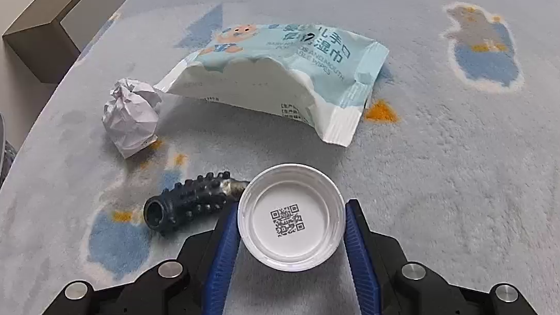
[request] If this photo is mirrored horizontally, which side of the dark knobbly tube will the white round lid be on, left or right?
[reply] left
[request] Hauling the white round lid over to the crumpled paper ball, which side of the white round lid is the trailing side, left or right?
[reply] right
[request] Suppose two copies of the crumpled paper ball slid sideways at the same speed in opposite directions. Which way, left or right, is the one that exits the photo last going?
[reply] right
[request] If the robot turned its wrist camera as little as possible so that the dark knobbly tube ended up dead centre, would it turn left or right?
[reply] left
